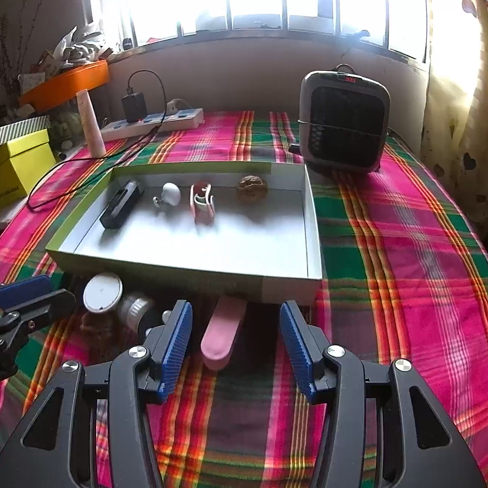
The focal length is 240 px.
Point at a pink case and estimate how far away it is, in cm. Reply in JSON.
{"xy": [222, 332], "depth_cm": 13.5}
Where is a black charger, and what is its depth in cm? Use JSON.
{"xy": [120, 204], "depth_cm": 23.5}
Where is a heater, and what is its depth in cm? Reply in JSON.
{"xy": [345, 120], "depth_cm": 23.3}
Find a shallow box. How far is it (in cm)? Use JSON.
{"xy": [197, 283], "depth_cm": 16.0}
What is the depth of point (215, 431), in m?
0.111
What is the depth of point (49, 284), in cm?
14.9
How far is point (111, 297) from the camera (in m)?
0.146
